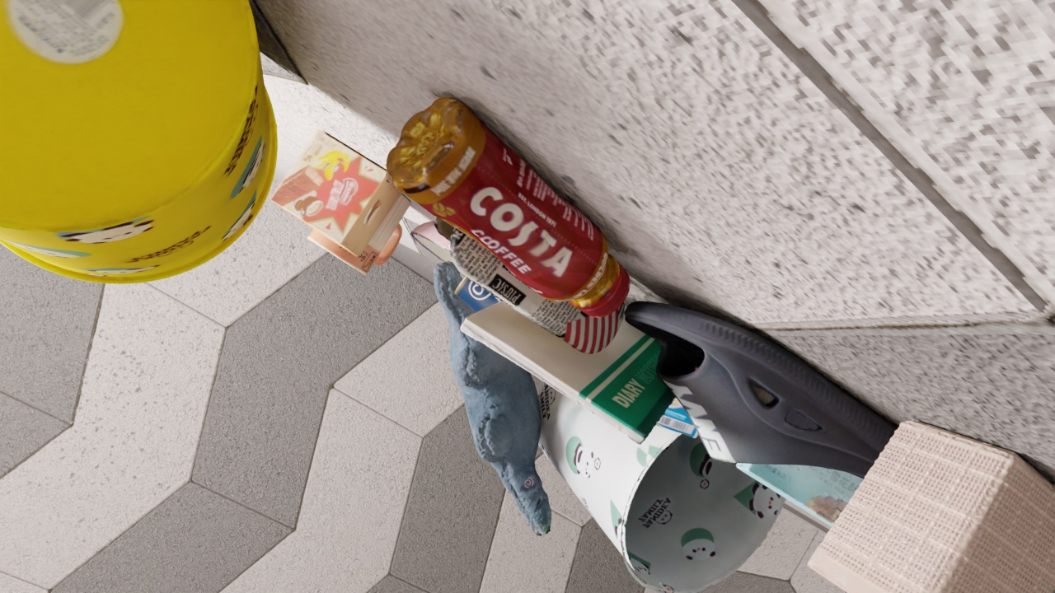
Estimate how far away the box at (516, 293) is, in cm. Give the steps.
Endpoints: (436, 230), (628, 279)
True size ≈ 13.9 cm
Size in the image = √((628 − 436)² + (279 − 230)²) = 198 px
Focal length ≈ 760 px
Depth = focal length × true size ÷ size in the image = 760 × 13.9 ÷ 198 = 53.4 cm
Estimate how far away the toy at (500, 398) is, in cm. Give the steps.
Endpoints: (453, 265), (536, 534)
True size ≈ 34.6 cm
Size in the image = √((536 − 453)² + (534 − 265)²) = 282 px
Depth = focal length × true size ÷ size in the image = 760 × 34.6 ÷ 282 = 93.2 cm
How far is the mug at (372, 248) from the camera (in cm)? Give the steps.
Endpoints: (309, 240), (408, 202)
True size ≈ 13.1 cm
Size in the image = √((408 − 309)² + (240 − 202)²) = 106 px
Depth = focal length × true size ÷ size in the image = 760 × 13.1 ÷ 106 = 93.9 cm
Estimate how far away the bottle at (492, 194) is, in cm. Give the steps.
Endpoints: (406, 122), (610, 313)
True size ≈ 16.7 cm
Size in the image = √((610 − 406)² + (313 − 122)²) = 279 px
Depth = focal length × true size ÷ size in the image = 760 × 16.7 ÷ 279 = 45.5 cm
